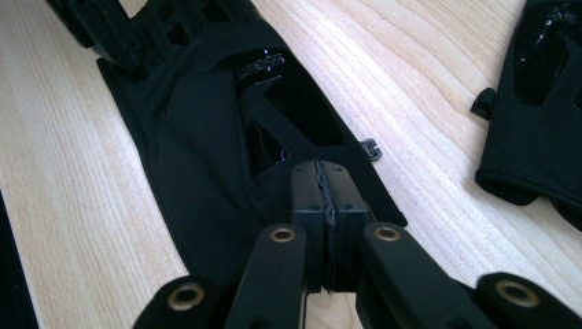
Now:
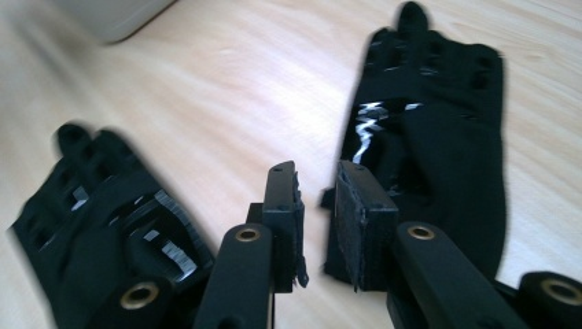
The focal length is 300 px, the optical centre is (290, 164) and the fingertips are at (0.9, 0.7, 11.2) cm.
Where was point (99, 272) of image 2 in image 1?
[207, 120]
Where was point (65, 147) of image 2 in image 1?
out of view
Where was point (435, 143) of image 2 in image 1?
out of view
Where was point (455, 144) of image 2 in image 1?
out of view
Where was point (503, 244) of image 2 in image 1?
out of view
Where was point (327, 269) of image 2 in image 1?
[477, 178]
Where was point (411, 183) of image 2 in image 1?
out of view
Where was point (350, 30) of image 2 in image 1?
out of view
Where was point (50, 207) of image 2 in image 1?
[151, 37]
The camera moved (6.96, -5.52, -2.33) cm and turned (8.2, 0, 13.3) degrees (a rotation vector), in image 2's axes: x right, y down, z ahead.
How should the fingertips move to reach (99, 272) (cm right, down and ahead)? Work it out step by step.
Match in image 1: (207, 120)
Lens distortion: small
With the camera's turn undone = (207, 120) rotated by (-8.2, 0, -13.3) degrees = (205, 183)
Disparity in x = 205 − 99 = 106 px
Pixels from centre = 205 − 290 = -85 px
Depth = (focal length × move right − pixels from centre × move ahead) ÷ disparity = (300 × 6.96 − (-85) × (-2.33)) ÷ 106 = (2088 − 198.05) ÷ 106 = 1889.95 ÷ 106 = 17.8 cm
Right of the camera ≈ -11.5 cm
Down from the camera ≈ 6.5 cm
Offset = (right, down, depth) − fingertips = (-11.5, 6.5, 17.8) − (0.9, 0.7, 11.2) = (-12.4, 5.8, 6.6) cm
Between the fingers? no
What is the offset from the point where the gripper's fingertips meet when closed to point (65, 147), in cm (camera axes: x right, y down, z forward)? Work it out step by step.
Match in image 1: out of view, so can't triangulate
Depth ≈ 22.1 cm
Right of the camera ≈ -16.8 cm
Down from the camera ≈ -1.3 cm
Offset = (right, down, depth) − fingertips = (-16.8, -1.3, 22.1) − (0.9, 0.7, 11.2) = (-17.7, -2.0, 10.9) cm
Between the fingers? no
